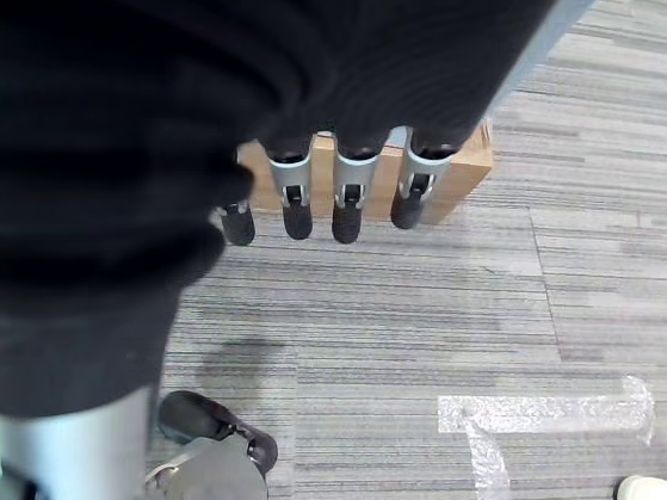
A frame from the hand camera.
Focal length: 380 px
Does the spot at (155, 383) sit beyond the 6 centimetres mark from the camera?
yep
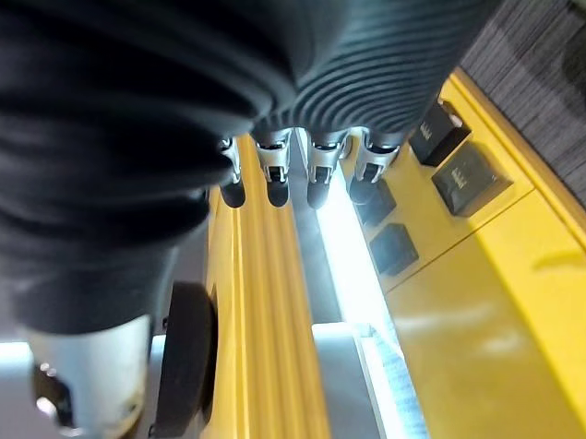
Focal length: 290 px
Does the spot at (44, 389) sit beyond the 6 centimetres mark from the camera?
yep
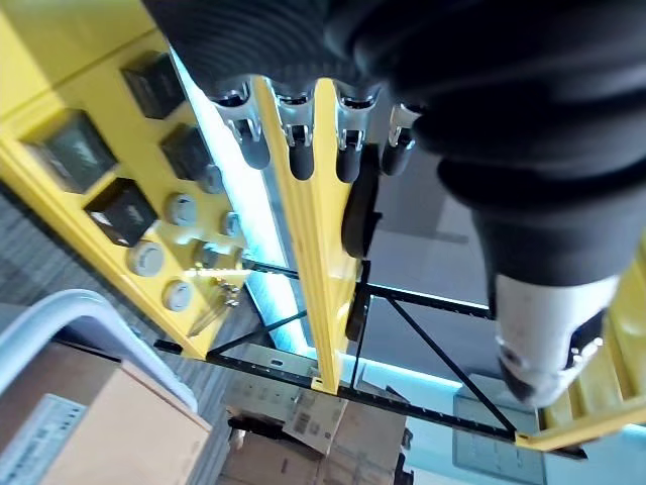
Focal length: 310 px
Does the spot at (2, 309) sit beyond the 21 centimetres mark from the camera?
yep
